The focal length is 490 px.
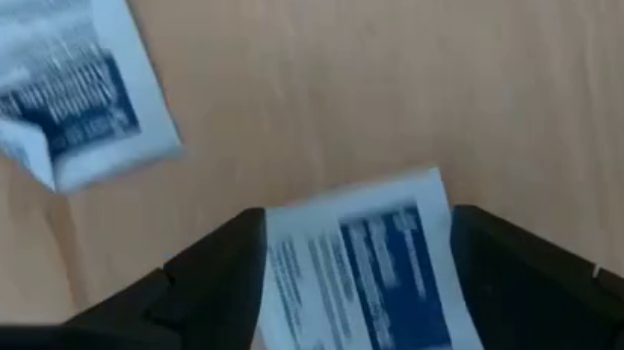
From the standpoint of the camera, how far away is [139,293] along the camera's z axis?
67mm

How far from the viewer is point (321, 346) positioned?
4.72 inches

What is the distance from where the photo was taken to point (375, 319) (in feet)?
0.394

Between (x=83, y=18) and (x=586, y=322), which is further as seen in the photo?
(x=83, y=18)

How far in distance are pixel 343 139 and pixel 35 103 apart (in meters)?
0.071

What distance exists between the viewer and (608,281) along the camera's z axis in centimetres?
7.1

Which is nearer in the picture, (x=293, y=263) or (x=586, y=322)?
(x=586, y=322)

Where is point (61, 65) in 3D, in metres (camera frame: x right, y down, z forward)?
(-0.057, -0.025, 0.108)

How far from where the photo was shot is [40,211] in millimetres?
114

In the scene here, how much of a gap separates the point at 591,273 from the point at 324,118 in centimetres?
6.2

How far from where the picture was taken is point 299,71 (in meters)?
0.111

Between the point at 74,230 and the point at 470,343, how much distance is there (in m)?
0.098

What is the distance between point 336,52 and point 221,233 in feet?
0.160

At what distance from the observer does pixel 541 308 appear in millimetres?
73

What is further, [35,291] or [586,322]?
[35,291]

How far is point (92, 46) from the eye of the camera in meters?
0.108

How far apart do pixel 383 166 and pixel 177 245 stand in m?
0.052

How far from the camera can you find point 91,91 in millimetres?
110

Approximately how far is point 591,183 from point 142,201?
0.348ft

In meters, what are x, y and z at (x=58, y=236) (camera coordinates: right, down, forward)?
(-0.059, 0.014, 0.115)

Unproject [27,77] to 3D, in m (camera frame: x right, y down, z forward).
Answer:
(-0.064, -0.022, 0.109)
